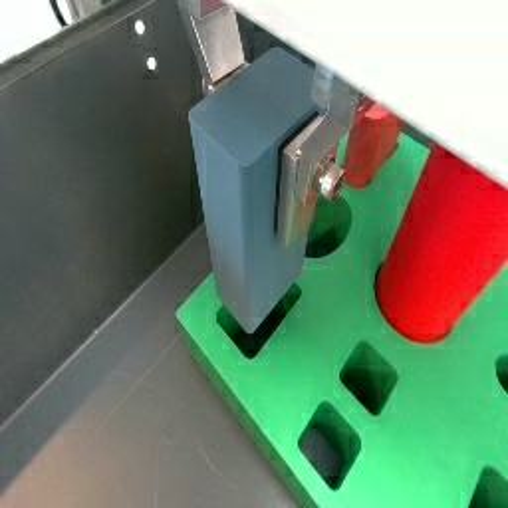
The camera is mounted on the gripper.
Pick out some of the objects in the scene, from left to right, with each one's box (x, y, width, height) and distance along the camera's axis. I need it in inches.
green board with holes: [177, 137, 331, 371], 6.9 in
red cylinder: [343, 101, 58, 88], 8.6 in
red cylinder: [375, 145, 133, 196], 5.6 in

